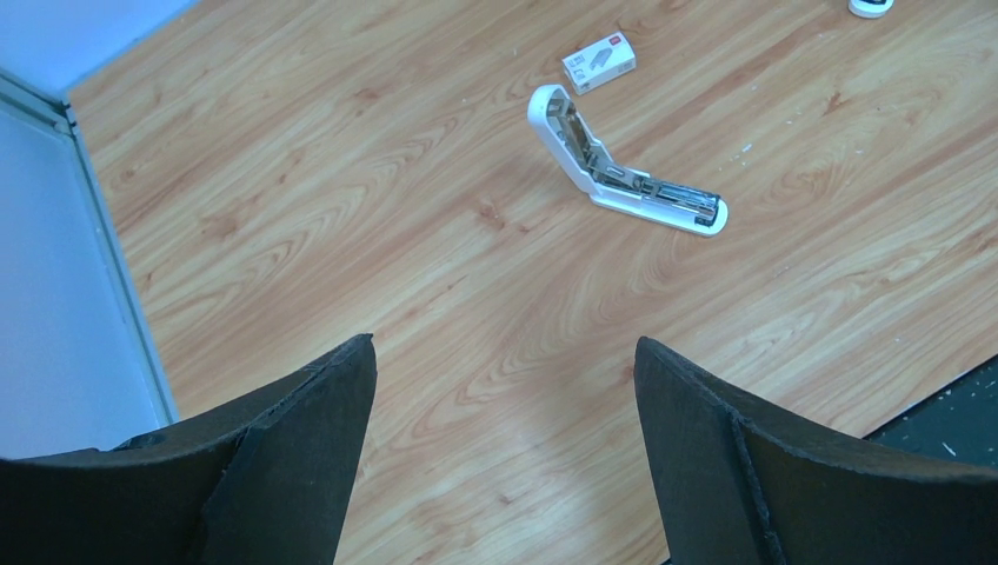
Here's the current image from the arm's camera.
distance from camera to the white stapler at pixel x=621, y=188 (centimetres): 38.1
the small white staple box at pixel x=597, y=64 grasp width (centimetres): 3.5
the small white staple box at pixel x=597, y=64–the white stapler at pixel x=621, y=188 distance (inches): 4.8
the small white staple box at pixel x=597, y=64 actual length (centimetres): 5.7
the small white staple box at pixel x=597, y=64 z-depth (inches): 16.7
